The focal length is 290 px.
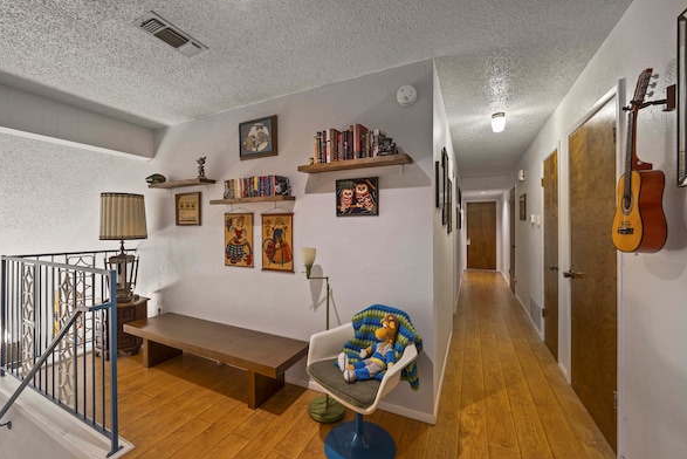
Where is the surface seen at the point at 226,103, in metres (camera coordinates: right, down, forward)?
(-1.13, -1.21, 2.75)

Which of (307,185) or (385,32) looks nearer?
(385,32)

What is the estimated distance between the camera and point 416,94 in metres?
2.05

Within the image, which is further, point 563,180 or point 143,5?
point 563,180

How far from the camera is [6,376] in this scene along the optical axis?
2566 millimetres

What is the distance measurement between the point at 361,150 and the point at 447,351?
2.34 meters

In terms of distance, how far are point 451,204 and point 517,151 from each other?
213 cm

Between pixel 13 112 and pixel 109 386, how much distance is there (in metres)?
2.46

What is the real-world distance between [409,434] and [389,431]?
0.42 ft

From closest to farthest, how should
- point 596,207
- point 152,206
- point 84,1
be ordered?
point 84,1
point 596,207
point 152,206

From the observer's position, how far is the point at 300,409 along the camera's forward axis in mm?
2164

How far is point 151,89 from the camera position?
246 cm

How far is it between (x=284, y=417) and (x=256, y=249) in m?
1.40

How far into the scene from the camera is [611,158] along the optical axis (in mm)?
1812

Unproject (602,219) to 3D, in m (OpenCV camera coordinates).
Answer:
(1.66, -0.06, 1.93)

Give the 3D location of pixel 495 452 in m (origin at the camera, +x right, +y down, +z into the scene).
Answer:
(0.90, 1.33, 1.75)

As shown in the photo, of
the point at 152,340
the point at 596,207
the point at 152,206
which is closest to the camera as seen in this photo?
the point at 596,207

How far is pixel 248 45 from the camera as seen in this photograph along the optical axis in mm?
1865

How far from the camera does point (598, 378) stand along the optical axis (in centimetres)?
198

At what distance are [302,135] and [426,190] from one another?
1171 millimetres

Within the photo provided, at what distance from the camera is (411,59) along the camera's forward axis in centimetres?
205

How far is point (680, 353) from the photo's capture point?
1.23m

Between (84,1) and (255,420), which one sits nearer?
(84,1)
